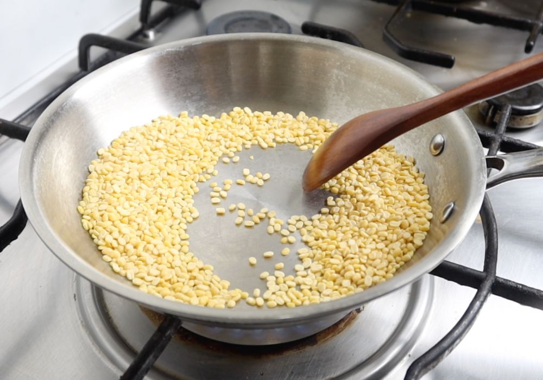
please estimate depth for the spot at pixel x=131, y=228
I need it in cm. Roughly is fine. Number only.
47
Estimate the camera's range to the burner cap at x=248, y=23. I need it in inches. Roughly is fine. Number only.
24
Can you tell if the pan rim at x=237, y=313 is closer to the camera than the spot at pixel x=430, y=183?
Yes.
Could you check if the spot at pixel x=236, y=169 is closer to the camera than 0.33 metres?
No.
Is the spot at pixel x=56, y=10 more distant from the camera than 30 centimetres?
Yes.
